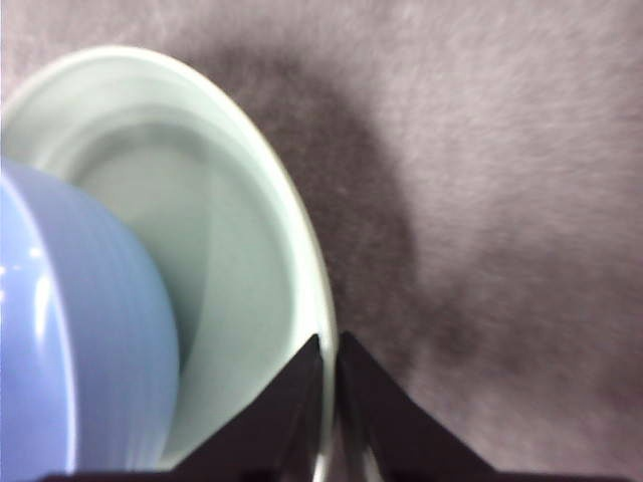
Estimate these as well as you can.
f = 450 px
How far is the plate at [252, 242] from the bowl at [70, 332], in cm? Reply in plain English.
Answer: The Euclidean distance from the plate at [252, 242] to the bowl at [70, 332] measures 6cm.
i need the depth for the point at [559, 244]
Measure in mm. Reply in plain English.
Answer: The point at [559, 244] is at a depth of 117mm.
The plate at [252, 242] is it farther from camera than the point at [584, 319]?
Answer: Yes
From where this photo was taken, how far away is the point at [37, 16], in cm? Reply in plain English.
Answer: From the lens, the point at [37, 16] is about 27cm away.
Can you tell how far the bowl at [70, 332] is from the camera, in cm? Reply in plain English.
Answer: From the lens, the bowl at [70, 332] is about 10cm away.
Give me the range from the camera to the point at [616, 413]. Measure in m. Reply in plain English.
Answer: In camera coordinates, the point at [616, 413] has a depth of 0.11m.
